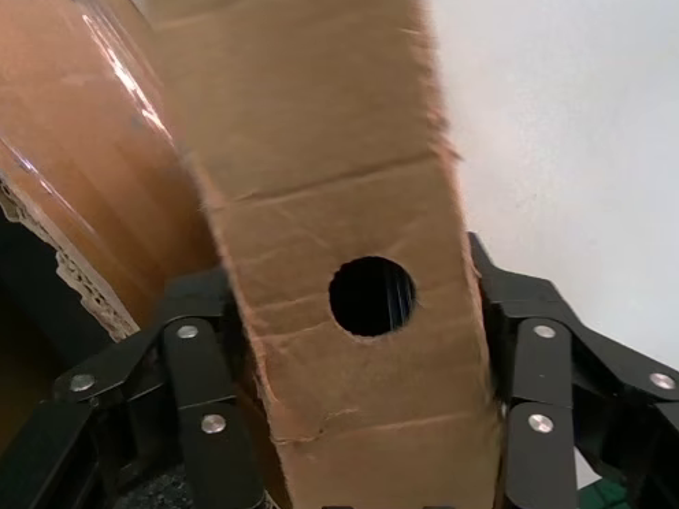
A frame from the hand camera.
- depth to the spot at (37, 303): 0.43 meters.
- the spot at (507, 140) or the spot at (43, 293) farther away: The spot at (43, 293).
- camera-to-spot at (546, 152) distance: 0.37 meters.
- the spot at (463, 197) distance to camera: 0.38 meters.
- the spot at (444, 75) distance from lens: 0.35 meters.
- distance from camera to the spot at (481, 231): 0.38 meters.
